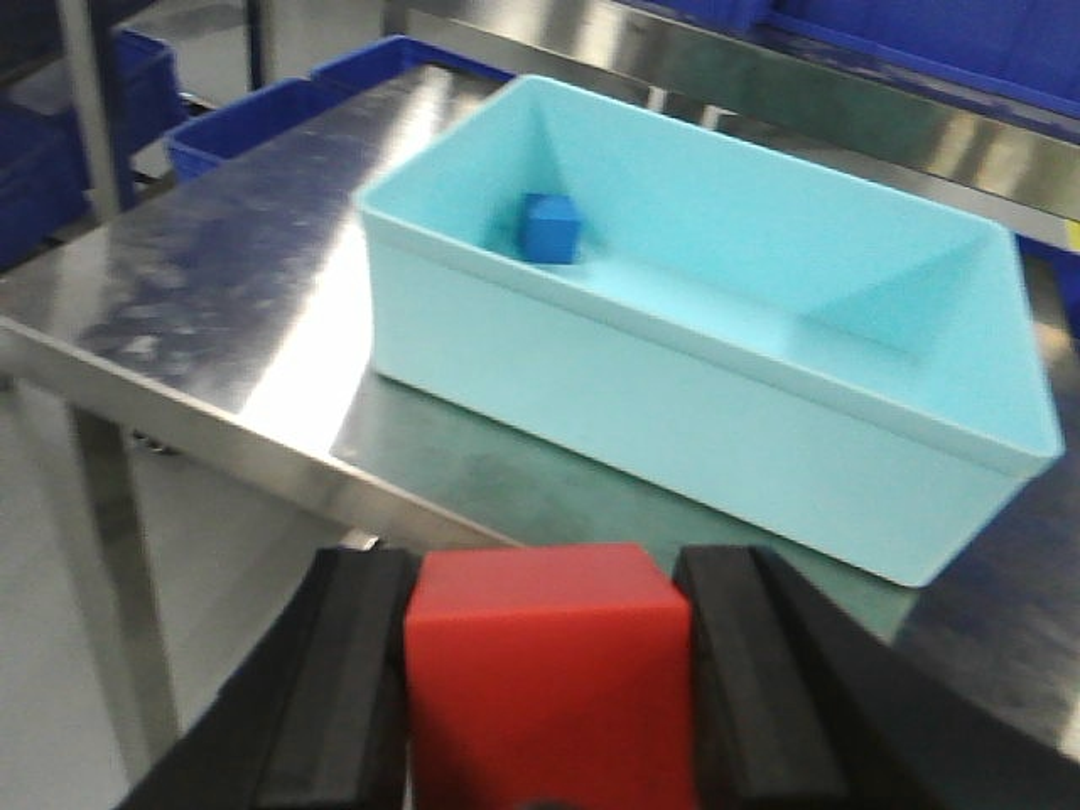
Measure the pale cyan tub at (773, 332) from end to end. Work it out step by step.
True size ≈ 32.0 cm
Edges: (386, 175), (1061, 449)
Size in pixels = √((1061 - 386)² + (449 - 175)²) = 728 px
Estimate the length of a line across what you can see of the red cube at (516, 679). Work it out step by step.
True size ≈ 3.3 cm
Edges: (410, 683), (690, 675)
Size in pixels = √((690 - 410)² + (683 - 675)²) = 280 px
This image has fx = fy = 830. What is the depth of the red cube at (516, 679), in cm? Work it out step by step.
Depth = focal length × true size / size in pixels = 830 × 3.3 / 280 = 9.8 cm
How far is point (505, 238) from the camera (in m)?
0.565
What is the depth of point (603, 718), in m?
0.100
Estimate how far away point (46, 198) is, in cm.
146.9
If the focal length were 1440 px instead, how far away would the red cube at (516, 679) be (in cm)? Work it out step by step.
Depth = focal length × true size / size in pixels = 1440 × 3.3 / 280 = 17.0 cm
